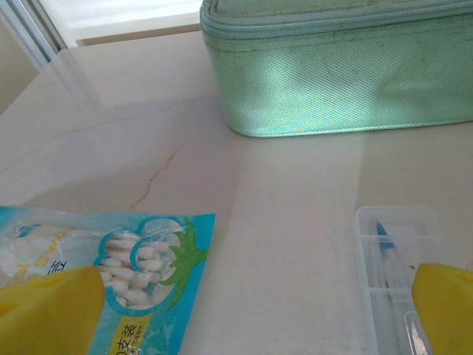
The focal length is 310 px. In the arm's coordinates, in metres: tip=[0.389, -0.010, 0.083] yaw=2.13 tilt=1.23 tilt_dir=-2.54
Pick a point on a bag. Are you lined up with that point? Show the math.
Bag: at (315, 56)
Where the gripper would land if lowered vertically: (274, 345)
Gap right in the picture ≈ 0.036 m
Gap up in the picture ≈ 0.135 m
Picture right, in the arm's axes = (cos(yaw), sin(yaw)) = (cos(2.13), sin(2.13)) = (-0.531, 0.848)
Picture up, in the arm's axes = (-sin(yaw), cos(yaw)) = (-0.848, -0.531)
Move = gap right · picture right + gap up · picture up = 0.036 · (-0.531, 0.848) + 0.135 · (-0.848, -0.531) = (-0.134, -0.041) m
Target = tip + move = (0.389, -0.010) + (-0.134, -0.041) = (0.255, -0.051) m
Length of the move = √((-0.134)² + (-0.041)²) = 0.140 m
Lined up (within 0.02 m)? 0.140 ≥ 0.02, so no
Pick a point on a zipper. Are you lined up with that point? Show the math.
Zipper: at (284, 25)
Where the gripper would land if lowered vertically: (274, 345)
Gap right in the picture ≈ 0.019 m
Gap up in the picture ≈ 0.138 m
Picture right, in the arm's axes = (cos(yaw), sin(yaw)) = (cos(2.13), sin(2.13)) = (-0.531, 0.848)
Picture up, in the arm's axes = (-sin(yaw), cos(yaw)) = (-0.848, -0.531)
Move = gap right · picture right + gap up · picture up = 0.019 · (-0.531, 0.848) + 0.138 · (-0.848, -0.531) = (-0.127, -0.057) m
Target = tip + move = (0.389, -0.010) + (-0.127, -0.057) = (0.262, -0.067) m
Length of the move = √((-0.127)² + (-0.057)²) = 0.139 m
Lined up (within 0.02 m)? 0.139 ≥ 0.02, so no
